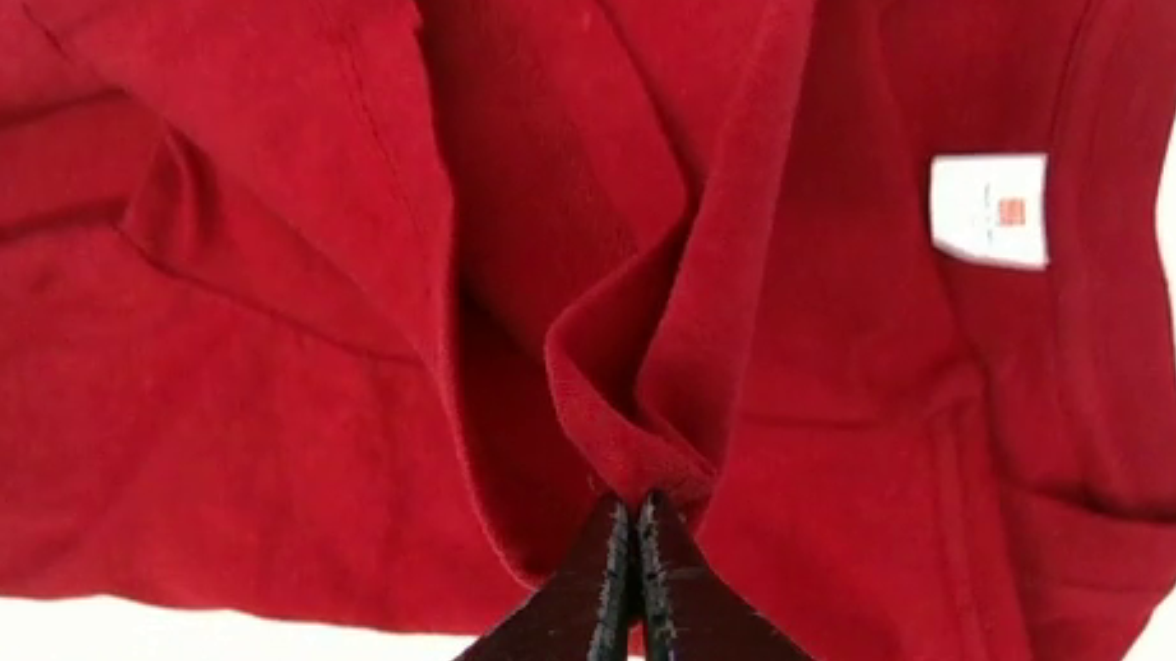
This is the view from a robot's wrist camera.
The camera is separated from the shirt seen at (195, 82) by 21.5 centimeters.
The white neck label seen at (988, 213) has a width of 2.5 centimeters.
Straight-line distance, the white neck label seen at (988, 213) to the shirt seen at (195, 82): 17.7 centimeters.
